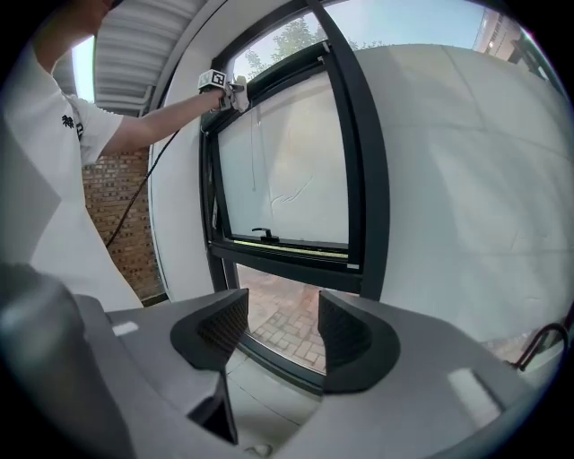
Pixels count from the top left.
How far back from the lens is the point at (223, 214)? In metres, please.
Its depth is about 0.818 m.
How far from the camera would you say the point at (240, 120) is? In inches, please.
Maybe 24.7 in.
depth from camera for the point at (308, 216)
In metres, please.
Roughly 0.533 m from the viewpoint.
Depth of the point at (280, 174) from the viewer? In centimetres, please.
Estimated at 56.4 cm.
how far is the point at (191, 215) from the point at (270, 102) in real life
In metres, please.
Best guess: 0.765 m.
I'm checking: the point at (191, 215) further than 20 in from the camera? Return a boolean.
True
